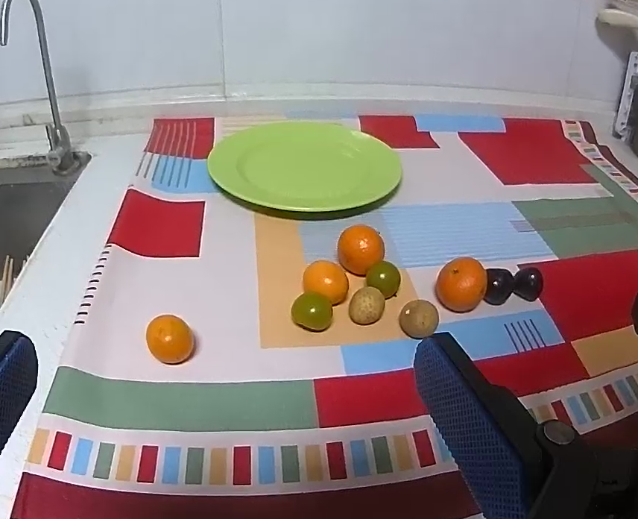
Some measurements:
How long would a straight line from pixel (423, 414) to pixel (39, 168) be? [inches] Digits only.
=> 21.8
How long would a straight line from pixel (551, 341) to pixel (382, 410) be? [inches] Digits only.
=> 6.1
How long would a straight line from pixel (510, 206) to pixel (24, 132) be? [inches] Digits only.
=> 26.4
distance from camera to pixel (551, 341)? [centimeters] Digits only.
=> 32.7
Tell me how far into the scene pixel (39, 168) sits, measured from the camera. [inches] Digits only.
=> 20.7
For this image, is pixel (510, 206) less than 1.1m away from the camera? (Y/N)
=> Y
